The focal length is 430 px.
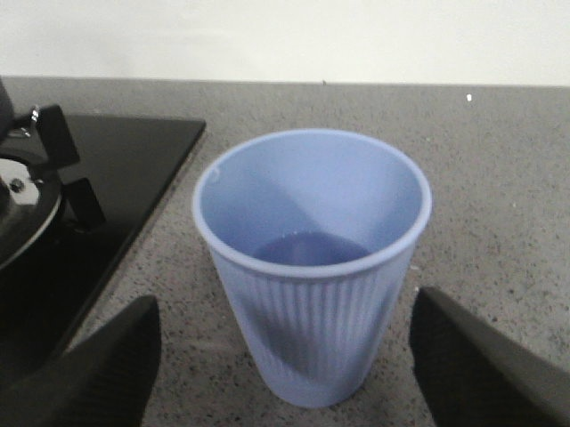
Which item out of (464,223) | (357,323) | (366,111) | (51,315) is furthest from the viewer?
(366,111)

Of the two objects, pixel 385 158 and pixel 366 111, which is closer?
pixel 385 158

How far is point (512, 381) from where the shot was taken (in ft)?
0.23

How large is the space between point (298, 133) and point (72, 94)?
0.38m

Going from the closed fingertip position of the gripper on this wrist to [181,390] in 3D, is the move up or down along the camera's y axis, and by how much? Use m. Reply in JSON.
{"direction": "down", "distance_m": 0.057}

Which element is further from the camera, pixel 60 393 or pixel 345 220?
pixel 345 220

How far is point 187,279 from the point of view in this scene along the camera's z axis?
26.3cm

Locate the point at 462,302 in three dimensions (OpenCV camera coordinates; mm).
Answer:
(95, 54, 240)

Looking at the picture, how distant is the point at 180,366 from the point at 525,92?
39.8cm

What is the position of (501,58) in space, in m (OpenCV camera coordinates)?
(0.206, -0.141, 0.424)

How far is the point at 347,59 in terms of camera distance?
17.69 inches

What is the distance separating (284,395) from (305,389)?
1.9cm

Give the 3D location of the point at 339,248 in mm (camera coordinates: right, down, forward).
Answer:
(23, 20, 199)

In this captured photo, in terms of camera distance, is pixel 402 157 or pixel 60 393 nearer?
pixel 60 393

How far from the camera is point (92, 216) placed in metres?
0.30

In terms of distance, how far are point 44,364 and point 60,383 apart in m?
0.17

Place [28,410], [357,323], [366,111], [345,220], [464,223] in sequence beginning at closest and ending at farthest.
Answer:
[28,410]
[357,323]
[345,220]
[464,223]
[366,111]

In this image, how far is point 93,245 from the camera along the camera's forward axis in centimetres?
28.4

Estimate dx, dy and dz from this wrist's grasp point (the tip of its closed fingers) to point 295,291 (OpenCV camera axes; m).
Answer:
(0.001, -0.006, 0.013)

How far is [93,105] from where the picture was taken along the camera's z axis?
1.487 ft

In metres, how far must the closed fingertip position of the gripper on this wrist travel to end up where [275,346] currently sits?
0.05

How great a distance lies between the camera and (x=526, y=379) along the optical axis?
0.07 m

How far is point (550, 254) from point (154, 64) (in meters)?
0.42

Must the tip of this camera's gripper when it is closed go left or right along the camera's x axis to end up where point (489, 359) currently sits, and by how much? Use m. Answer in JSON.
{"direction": "right", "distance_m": 0.035}

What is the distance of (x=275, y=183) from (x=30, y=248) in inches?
7.17

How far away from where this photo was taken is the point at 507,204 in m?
0.30

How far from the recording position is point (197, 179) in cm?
34.5
